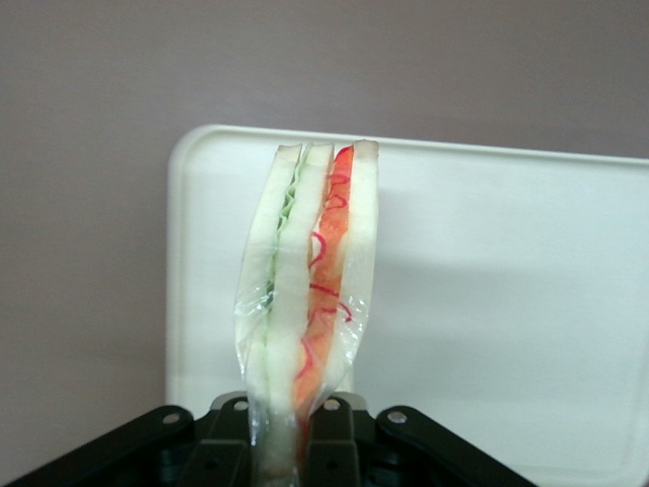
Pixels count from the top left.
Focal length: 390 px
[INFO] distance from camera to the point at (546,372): 31 cm
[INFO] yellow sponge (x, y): not found
